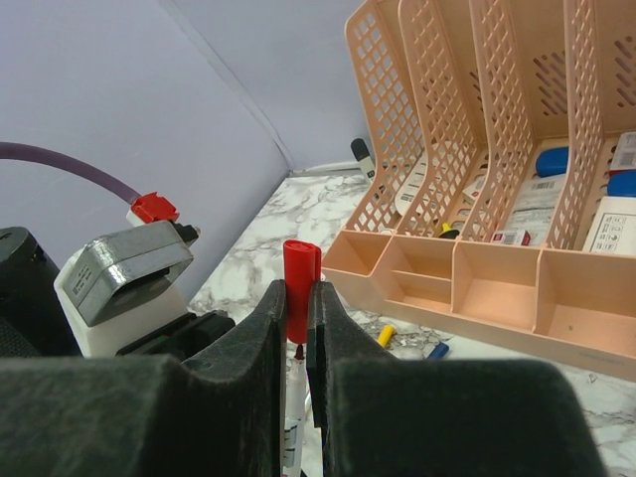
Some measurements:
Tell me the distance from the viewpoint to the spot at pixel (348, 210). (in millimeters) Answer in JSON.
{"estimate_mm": 697}
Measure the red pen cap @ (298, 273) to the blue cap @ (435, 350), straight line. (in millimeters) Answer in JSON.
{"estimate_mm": 329}
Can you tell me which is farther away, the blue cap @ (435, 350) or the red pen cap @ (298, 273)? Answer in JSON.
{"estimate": "blue cap"}
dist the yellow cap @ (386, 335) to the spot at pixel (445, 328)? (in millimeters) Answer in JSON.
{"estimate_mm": 71}
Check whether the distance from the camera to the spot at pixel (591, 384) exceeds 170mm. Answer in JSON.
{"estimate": true}
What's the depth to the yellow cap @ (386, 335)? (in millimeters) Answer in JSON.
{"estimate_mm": 466}
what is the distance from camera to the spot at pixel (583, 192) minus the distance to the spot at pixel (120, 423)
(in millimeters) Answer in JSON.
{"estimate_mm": 411}
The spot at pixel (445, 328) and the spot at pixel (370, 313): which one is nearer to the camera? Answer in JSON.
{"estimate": "spot at pixel (445, 328)"}
